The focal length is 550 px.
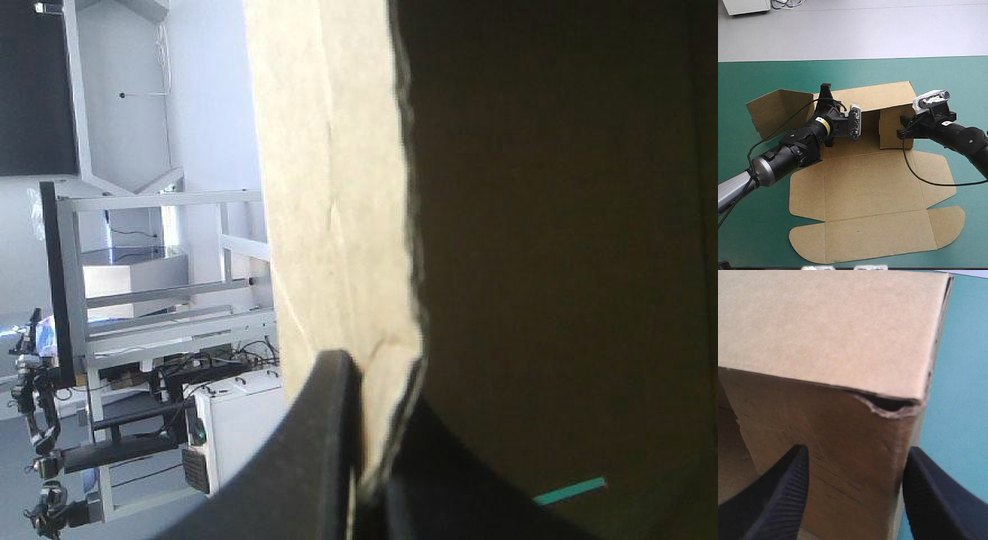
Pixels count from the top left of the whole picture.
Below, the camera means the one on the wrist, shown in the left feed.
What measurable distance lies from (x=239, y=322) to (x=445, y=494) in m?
3.595

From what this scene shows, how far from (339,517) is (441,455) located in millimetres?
18

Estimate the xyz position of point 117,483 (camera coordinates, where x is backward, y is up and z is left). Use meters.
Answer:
(-3.336, -1.438, 1.414)

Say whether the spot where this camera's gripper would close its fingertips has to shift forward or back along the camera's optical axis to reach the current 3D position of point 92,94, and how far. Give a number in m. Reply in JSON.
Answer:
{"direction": "forward", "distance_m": 4.522}

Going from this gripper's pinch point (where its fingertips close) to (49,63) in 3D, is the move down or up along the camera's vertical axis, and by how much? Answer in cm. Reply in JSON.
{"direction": "up", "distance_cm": 146.4}

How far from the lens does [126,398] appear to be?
326.6 cm

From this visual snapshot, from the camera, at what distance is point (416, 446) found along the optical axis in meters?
0.079

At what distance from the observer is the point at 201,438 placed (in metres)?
2.920

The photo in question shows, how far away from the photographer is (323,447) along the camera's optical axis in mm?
79

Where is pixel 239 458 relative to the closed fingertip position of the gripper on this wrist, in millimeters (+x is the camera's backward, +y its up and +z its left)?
(-2763, -1083, 598)

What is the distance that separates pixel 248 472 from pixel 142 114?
17.211ft

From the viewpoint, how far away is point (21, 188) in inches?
163.19

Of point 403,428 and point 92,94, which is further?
point 92,94

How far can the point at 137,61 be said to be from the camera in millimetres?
4826

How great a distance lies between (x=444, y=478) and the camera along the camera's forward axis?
7.1cm

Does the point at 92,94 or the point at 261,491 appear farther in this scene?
the point at 92,94

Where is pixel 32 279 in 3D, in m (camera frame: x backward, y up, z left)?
(-4.019, -0.259, 2.307)

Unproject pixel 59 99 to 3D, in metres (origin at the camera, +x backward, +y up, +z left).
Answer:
(-4.550, 1.156, 2.393)

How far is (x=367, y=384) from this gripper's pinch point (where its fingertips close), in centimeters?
2.1

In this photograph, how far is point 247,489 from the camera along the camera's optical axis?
0.228 ft

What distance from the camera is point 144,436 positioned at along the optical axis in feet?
9.971

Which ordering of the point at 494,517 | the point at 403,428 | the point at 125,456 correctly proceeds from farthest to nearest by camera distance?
1. the point at 125,456
2. the point at 403,428
3. the point at 494,517

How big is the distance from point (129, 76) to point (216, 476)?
3.479 m

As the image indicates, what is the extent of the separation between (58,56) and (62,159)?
2.728 ft

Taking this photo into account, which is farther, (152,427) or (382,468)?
(152,427)

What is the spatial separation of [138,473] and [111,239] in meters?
2.090

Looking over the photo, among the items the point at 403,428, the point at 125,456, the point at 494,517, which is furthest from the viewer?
the point at 125,456
